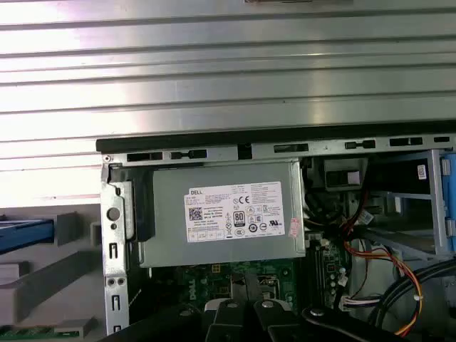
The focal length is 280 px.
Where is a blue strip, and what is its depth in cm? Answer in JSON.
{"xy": [26, 234], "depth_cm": 28.9}
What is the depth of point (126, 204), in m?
0.21
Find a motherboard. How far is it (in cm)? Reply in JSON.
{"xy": [214, 281], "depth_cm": 35.7}
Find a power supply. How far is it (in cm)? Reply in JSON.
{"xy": [220, 213], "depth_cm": 22.3}
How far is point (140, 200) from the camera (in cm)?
21.2
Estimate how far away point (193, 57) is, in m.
0.39
